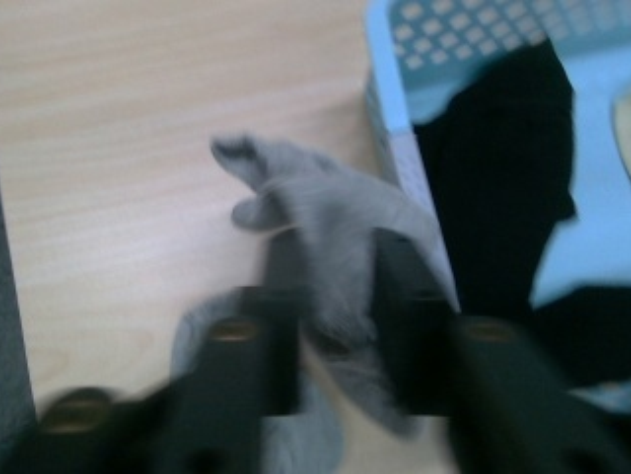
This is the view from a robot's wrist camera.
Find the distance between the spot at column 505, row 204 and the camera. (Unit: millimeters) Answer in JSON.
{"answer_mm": 251}
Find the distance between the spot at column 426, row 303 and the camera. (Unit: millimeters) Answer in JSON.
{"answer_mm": 76}
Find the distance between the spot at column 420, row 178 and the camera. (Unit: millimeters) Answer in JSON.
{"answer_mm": 176}
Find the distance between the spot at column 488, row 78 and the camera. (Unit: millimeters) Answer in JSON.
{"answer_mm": 257}
